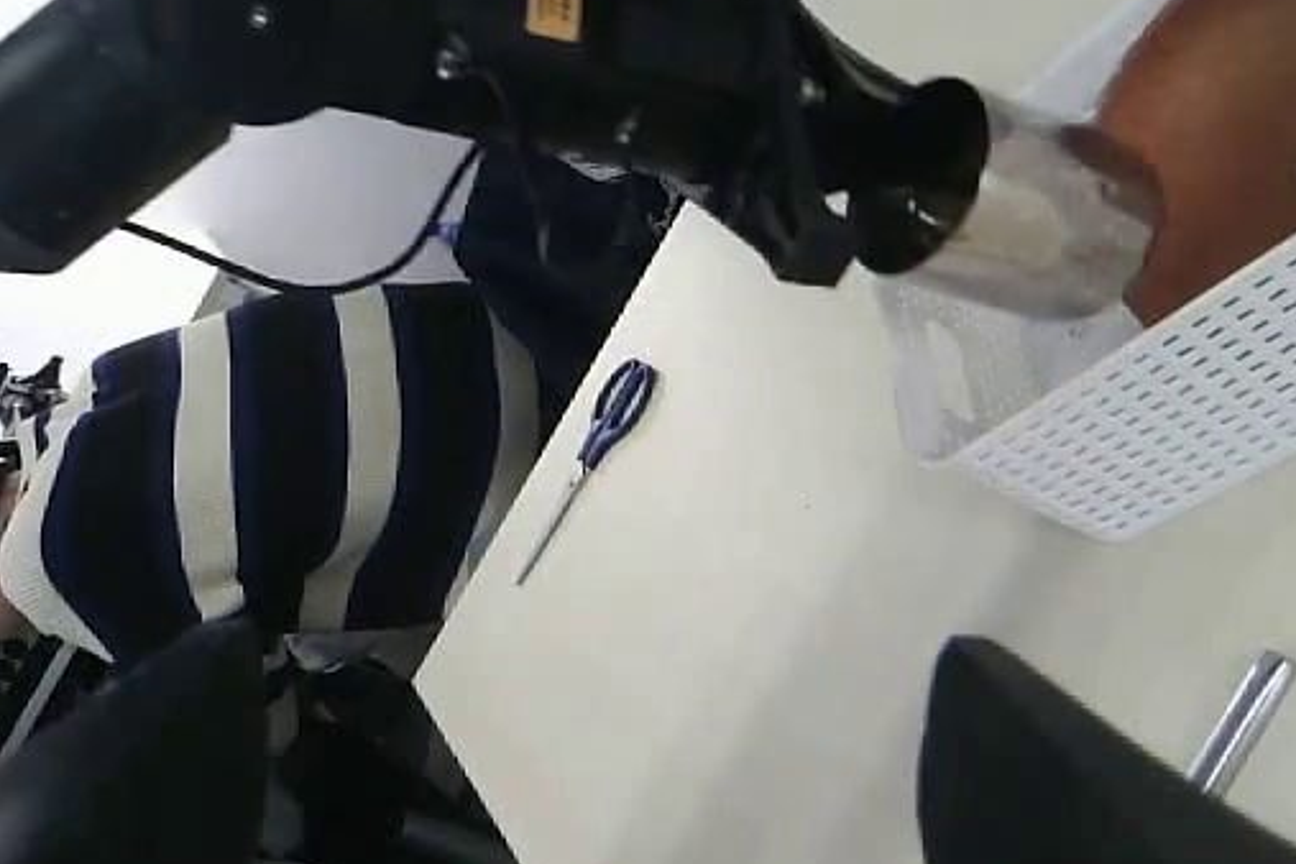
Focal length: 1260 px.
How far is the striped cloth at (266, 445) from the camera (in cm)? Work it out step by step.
Real span ≈ 35.1 cm
Edges: (250, 304), (288, 629)
Span in pixels = √((288 − 250)² + (629 − 304)²) = 327 px
Distance from the camera = focal length × real span / span in pixels = 1260 × 35.1 / 327 = 135.2 cm
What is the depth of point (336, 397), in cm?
122.9
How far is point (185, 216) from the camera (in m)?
3.008
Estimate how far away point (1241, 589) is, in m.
0.421
